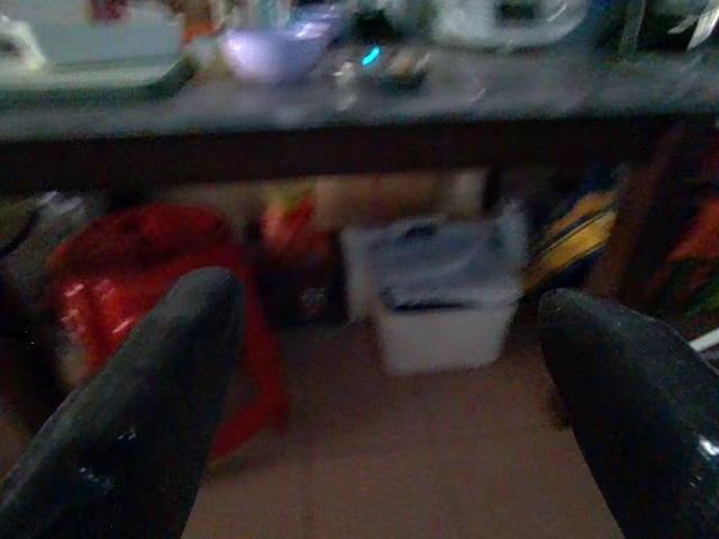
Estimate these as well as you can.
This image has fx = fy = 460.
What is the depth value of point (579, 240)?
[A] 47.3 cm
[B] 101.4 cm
B
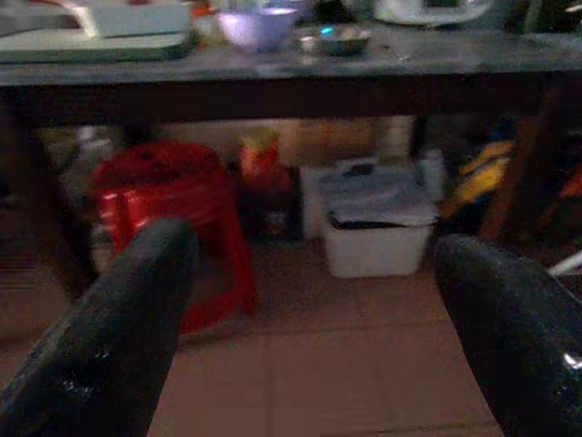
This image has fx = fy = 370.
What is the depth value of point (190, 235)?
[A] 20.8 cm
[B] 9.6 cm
B
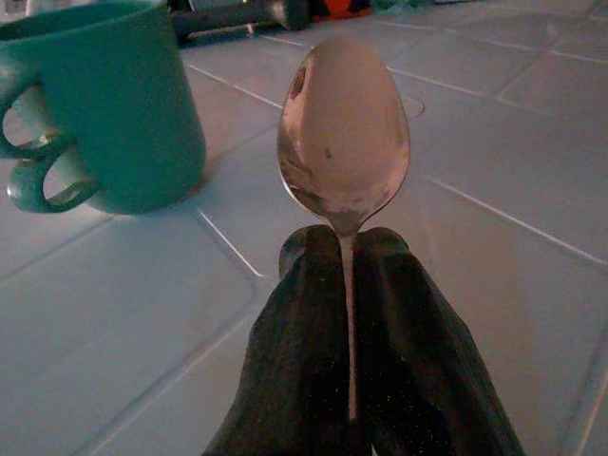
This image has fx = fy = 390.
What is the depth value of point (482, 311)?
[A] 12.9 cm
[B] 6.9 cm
A
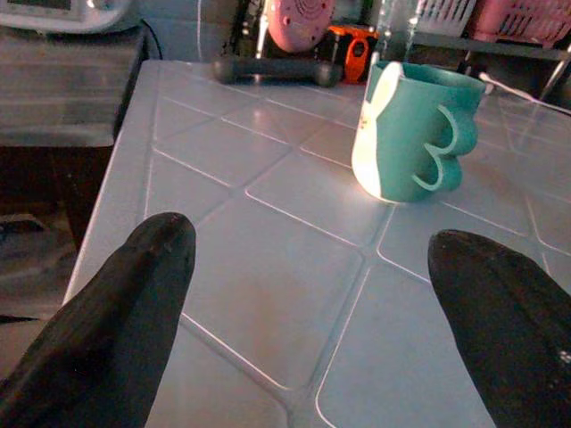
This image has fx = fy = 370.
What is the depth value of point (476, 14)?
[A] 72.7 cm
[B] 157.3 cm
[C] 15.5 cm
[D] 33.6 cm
A
